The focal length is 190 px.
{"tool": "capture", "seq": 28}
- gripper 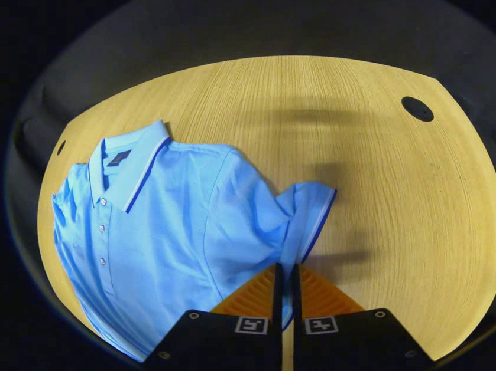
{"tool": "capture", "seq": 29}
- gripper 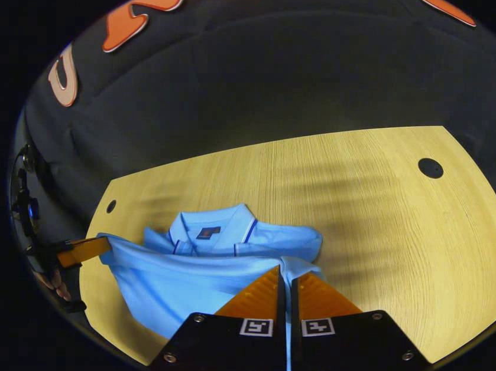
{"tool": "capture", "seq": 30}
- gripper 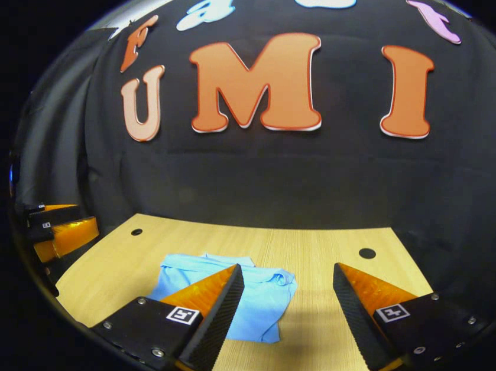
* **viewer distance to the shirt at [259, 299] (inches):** 10
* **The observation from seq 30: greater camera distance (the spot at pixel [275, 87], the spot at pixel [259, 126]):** spot at pixel [259, 126]
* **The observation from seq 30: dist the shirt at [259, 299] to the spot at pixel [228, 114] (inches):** 15
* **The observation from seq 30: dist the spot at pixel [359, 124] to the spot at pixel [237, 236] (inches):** 16
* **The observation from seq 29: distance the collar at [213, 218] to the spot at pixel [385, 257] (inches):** 10
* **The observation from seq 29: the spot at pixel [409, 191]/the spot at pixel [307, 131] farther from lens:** spot at pixel [307, 131]
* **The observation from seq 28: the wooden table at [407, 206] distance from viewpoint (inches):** 5
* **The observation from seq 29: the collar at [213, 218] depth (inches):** 12
